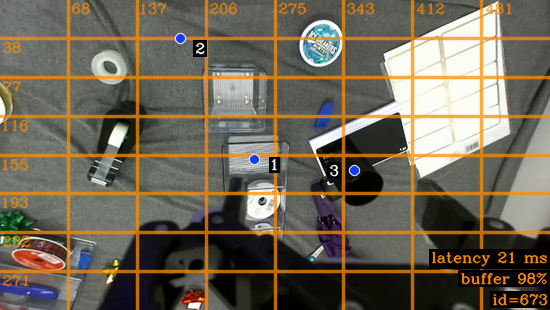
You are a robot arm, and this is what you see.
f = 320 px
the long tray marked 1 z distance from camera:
26.4 inches
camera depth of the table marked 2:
21.2 inches
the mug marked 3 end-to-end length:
4.9 inches
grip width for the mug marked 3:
3.2 inches
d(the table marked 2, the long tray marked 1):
10.7 inches
